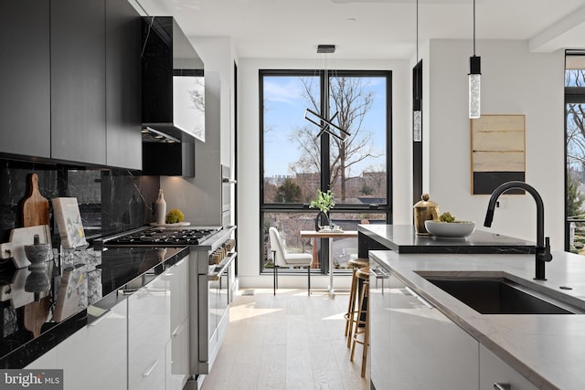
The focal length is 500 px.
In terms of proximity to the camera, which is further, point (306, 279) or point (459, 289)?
point (306, 279)

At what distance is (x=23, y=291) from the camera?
1.53 meters

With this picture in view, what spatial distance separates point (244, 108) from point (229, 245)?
278cm

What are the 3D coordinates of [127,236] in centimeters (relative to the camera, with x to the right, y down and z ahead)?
(-111, 28, 334)

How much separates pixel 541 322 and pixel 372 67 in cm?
548

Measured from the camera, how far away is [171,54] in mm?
2961

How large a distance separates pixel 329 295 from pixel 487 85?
298cm

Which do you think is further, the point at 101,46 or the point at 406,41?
the point at 406,41

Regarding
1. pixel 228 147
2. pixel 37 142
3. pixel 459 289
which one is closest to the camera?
pixel 37 142

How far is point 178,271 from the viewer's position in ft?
9.00

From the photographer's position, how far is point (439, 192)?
217 inches

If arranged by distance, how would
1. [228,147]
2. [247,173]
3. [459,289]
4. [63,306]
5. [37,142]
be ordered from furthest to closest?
[247,173]
[228,147]
[459,289]
[37,142]
[63,306]

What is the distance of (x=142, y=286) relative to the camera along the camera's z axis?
1.90 m

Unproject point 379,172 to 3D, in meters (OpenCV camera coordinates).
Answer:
(1.13, -0.30, 6.46)

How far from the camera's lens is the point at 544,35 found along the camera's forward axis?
5.19 m

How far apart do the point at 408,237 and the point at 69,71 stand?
6.93 feet

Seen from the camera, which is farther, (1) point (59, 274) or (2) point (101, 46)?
(2) point (101, 46)

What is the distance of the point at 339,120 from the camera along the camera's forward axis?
6.44 metres

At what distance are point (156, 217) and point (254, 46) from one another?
252 centimetres

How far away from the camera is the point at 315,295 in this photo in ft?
19.5

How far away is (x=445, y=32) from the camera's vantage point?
5227 millimetres

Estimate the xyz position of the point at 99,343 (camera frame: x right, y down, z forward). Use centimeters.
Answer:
(-57, 44, 146)

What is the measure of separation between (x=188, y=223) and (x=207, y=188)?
36 centimetres
